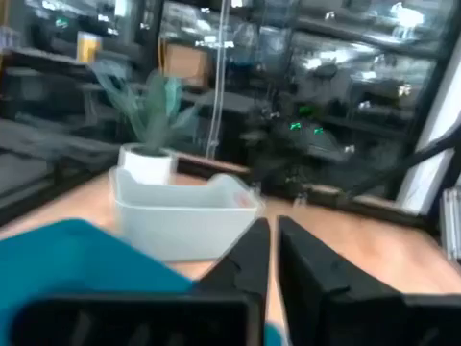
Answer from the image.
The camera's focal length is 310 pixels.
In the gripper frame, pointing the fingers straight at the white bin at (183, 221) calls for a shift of 82 mm left and 130 mm down.
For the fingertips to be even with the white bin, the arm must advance 247 mm.
